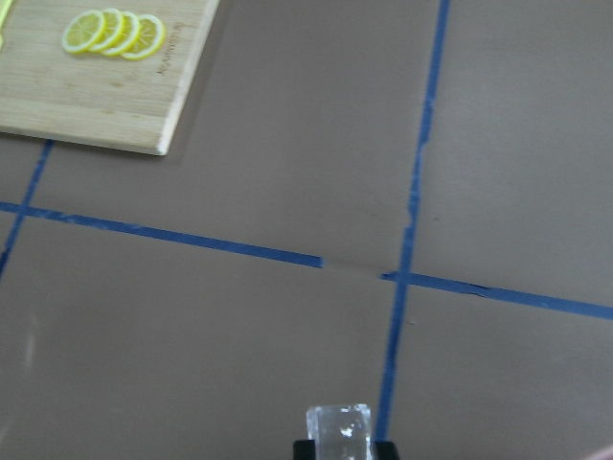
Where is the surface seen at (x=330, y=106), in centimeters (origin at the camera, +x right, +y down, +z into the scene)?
(2.3, -12.3, 44.7)

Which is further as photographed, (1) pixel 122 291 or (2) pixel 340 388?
(1) pixel 122 291

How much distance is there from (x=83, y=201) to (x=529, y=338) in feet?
1.434

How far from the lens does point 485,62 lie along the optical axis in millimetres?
436

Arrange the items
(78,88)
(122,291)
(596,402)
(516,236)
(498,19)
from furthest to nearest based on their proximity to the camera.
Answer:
(78,88) → (498,19) → (122,291) → (516,236) → (596,402)

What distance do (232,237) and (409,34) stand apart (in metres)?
0.277

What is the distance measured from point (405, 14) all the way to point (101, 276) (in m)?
0.410

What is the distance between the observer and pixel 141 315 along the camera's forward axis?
0.410 m

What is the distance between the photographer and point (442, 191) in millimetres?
402

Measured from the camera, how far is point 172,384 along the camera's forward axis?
15.20 inches

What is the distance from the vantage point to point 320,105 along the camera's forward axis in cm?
45.0

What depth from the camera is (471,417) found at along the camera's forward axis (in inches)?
13.47

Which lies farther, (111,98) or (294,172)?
(111,98)

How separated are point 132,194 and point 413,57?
0.318m

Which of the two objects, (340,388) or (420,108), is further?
(420,108)

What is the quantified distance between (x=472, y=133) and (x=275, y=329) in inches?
10.07

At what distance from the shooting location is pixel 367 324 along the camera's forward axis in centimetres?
37.6

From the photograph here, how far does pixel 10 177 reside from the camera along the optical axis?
1.582 ft

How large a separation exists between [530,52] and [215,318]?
395 mm

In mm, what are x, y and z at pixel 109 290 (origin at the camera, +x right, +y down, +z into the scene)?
(-189, 59, 423)

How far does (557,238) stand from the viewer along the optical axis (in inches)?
14.72

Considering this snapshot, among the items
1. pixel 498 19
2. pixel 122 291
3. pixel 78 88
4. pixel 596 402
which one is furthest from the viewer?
pixel 78 88

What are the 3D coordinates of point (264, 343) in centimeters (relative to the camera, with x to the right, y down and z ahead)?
(-3.7, 10.0, 38.5)
